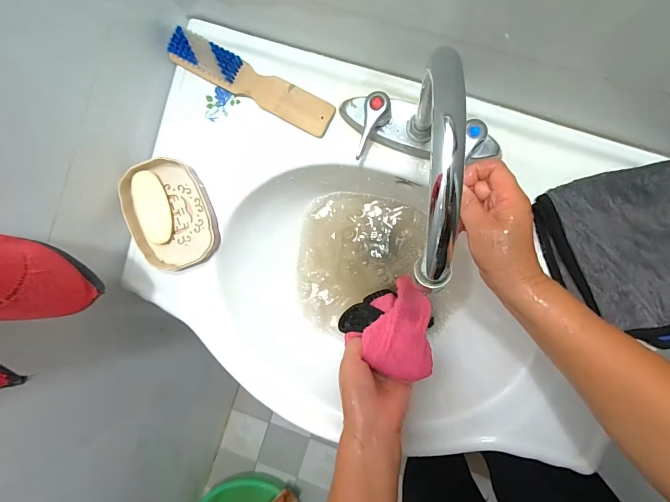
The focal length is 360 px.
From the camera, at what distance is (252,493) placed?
1.31 m

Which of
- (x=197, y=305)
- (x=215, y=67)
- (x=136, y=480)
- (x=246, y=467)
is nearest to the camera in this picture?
(x=215, y=67)

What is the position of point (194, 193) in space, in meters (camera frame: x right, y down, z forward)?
(-0.175, -0.072, 0.454)

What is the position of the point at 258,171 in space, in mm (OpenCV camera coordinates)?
(-97, -101, 460)

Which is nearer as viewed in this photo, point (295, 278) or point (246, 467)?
point (295, 278)

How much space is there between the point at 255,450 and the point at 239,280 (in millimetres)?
1030

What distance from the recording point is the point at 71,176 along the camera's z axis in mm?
379

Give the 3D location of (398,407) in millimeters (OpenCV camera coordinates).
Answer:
(64, 159, 369)

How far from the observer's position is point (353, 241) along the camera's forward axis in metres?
0.52

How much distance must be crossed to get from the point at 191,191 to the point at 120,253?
12.9cm

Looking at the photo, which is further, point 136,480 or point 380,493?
point 136,480

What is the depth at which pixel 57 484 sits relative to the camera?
71.4 centimetres

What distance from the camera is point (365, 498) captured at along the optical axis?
0.33 m

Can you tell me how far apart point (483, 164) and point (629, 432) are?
0.816 ft

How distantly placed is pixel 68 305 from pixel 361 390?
27.7 cm

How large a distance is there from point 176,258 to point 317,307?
0.20 meters

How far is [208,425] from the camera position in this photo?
1.18 m

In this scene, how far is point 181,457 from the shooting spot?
1095mm

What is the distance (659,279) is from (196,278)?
0.52m

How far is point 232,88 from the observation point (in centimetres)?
43.4

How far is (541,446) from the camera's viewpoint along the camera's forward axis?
0.41 meters

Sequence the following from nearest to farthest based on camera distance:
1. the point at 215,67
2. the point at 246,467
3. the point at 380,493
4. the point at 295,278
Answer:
1. the point at 380,493
2. the point at 215,67
3. the point at 295,278
4. the point at 246,467

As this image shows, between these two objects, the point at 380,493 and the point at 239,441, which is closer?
the point at 380,493
